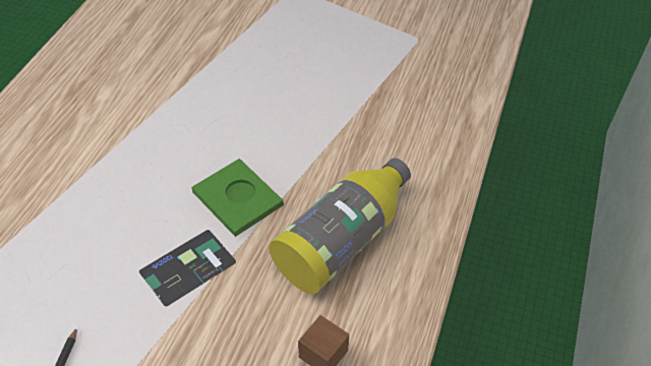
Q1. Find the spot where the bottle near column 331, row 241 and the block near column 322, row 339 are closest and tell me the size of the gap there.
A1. 30 millimeters.

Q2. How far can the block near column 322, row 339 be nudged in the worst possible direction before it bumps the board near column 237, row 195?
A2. 143 millimeters.

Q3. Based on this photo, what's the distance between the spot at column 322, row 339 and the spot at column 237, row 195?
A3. 212 millimeters.

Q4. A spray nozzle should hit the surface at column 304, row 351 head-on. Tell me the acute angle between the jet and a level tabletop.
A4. 1 deg.

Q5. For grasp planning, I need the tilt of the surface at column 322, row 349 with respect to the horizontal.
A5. 1 deg.

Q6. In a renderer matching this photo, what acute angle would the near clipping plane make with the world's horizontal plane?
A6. 39 deg.

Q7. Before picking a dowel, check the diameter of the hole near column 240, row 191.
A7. 33 millimeters.

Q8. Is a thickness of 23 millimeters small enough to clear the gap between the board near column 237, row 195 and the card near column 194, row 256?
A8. No.

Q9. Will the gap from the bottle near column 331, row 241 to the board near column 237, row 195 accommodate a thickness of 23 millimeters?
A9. Yes.

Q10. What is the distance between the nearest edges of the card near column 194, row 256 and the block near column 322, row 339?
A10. 117 millimeters.

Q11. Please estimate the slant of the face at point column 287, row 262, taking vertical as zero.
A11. 0 deg.

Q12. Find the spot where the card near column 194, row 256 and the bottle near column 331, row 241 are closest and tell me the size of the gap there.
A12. 43 millimeters.

